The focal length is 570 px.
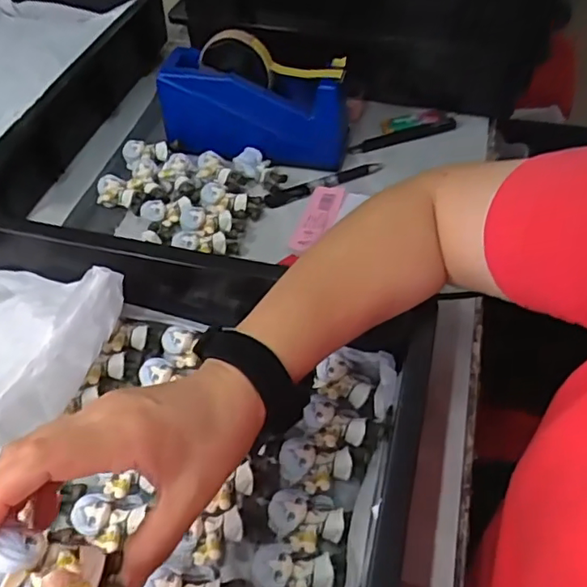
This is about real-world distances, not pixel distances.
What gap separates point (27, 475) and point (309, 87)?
423 mm

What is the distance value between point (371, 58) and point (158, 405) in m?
0.43

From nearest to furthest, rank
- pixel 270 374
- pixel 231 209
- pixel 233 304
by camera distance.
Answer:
pixel 270 374, pixel 233 304, pixel 231 209

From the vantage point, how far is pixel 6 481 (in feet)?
0.73

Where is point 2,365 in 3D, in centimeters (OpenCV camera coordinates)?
(-21.0, 5.2, 41.3)

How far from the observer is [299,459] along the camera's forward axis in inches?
15.52

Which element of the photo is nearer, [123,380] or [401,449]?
[401,449]

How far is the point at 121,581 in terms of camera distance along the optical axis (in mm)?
255

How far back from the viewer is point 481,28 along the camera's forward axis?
52.5cm

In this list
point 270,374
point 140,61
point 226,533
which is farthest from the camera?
point 140,61

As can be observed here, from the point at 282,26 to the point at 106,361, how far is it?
1.229 ft

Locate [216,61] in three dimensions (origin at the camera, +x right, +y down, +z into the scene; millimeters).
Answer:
(-74, -223, 552)

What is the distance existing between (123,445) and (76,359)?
197 mm

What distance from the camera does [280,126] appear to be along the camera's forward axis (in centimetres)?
56.7

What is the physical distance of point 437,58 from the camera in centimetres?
56.3

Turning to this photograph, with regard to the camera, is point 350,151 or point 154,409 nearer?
point 154,409

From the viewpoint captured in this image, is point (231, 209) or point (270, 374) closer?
point (270, 374)

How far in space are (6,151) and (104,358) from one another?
237 mm

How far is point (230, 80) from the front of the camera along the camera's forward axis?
0.55m

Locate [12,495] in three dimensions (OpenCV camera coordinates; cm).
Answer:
(-10.9, 7.9, 22.2)

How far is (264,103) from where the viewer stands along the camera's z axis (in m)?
0.55

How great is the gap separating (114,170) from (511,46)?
1.429 ft

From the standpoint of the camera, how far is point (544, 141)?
0.62 metres
